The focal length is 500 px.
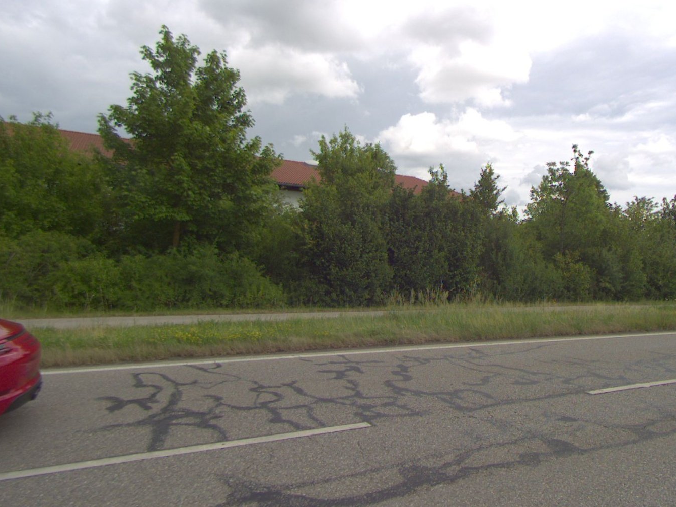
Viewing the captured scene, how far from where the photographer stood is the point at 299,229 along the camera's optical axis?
16.9 m

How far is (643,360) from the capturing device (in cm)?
757

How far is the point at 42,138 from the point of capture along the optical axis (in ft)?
57.7

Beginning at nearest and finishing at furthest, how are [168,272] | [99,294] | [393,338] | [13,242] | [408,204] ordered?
1. [393,338]
2. [13,242]
3. [99,294]
4. [168,272]
5. [408,204]

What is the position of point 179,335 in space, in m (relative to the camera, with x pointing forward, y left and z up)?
(8.08, 2.45, -1.24)

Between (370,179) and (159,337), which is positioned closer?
(159,337)

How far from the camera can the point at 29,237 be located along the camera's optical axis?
47.6 ft

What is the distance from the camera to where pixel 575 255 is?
24039 millimetres

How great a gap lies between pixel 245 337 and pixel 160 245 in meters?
11.0

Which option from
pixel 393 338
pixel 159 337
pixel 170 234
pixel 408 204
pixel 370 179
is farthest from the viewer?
pixel 370 179

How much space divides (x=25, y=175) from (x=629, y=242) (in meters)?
24.6

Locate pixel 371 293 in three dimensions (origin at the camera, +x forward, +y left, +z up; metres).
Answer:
(17.31, -1.18, -1.36)

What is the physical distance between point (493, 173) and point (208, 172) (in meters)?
13.0

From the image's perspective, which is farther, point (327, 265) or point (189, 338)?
point (327, 265)

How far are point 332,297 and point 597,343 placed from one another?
9193 mm

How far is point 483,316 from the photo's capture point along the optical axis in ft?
34.8

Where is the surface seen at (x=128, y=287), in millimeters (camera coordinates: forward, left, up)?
(14479, 5732, -911)

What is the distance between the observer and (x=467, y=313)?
10.7m

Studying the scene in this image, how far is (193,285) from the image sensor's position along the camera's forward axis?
15.1 m

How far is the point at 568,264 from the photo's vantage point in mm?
21708

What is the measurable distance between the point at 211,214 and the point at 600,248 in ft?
57.0

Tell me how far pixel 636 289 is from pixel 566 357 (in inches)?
756
